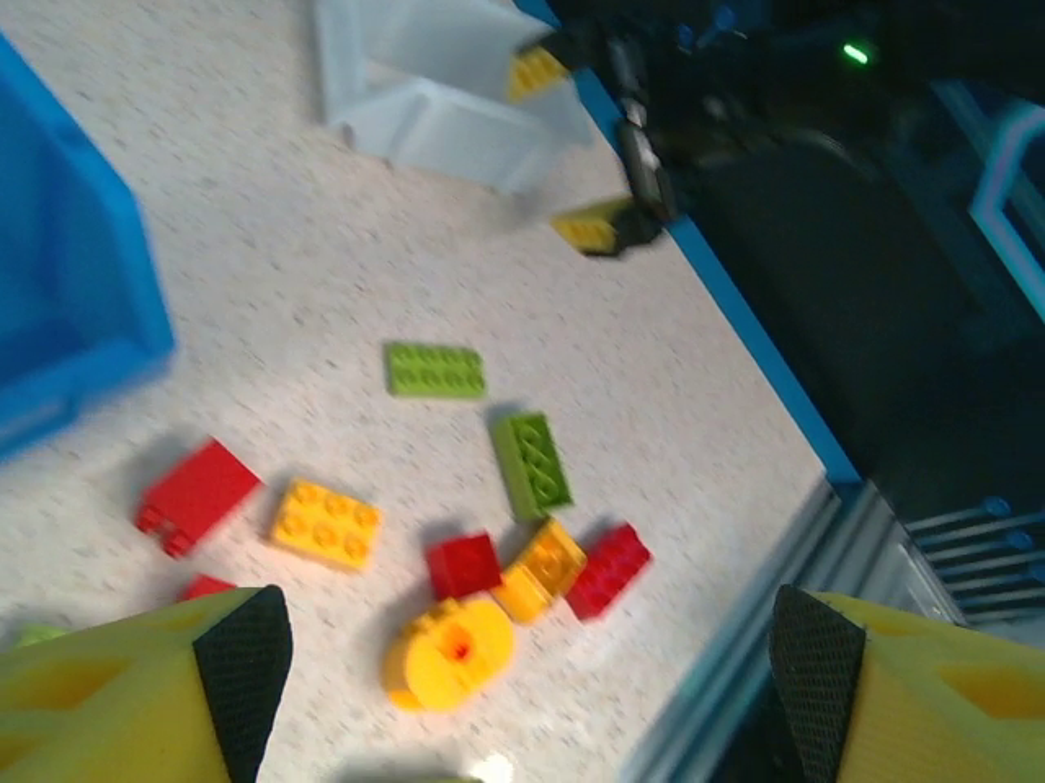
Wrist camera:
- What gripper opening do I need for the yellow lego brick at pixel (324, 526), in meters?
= 0.032
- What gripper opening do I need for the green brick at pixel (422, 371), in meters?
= 0.033
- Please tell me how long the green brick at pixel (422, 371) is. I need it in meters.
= 0.061
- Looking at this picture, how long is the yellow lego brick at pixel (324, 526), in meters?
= 0.047
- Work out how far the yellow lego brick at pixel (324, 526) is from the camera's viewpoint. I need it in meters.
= 0.306
